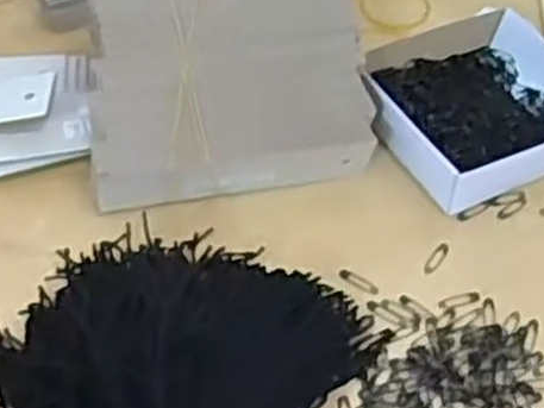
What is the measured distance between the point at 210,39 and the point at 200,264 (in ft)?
0.387

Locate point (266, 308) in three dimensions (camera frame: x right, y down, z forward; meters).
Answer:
(-0.002, 0.042, 0.381)

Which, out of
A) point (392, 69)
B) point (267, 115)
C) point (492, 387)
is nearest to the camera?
point (492, 387)

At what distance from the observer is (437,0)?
571 mm

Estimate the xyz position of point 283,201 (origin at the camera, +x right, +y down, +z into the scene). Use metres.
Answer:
(0.006, -0.001, 0.450)

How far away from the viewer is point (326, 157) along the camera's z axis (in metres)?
0.445

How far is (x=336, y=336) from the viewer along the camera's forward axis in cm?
38.6

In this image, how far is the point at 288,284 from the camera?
1.292ft

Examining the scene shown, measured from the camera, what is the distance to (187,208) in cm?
43.9

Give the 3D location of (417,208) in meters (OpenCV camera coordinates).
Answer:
(0.070, 0.002, 0.450)

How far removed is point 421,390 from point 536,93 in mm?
205

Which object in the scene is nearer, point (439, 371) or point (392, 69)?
point (439, 371)

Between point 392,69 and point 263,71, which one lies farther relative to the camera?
point 392,69

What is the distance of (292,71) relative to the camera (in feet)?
1.462

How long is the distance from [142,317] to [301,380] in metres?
0.067

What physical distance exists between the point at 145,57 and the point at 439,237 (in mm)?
161

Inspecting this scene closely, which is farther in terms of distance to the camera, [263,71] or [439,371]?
[263,71]

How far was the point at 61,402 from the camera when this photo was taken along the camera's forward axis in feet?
1.128

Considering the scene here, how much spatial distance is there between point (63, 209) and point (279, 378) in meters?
0.139

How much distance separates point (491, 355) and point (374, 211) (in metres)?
0.095

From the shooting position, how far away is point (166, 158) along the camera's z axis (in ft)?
1.360

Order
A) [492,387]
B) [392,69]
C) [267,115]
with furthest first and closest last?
[392,69]
[267,115]
[492,387]

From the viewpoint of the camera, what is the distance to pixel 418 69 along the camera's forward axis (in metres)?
0.506
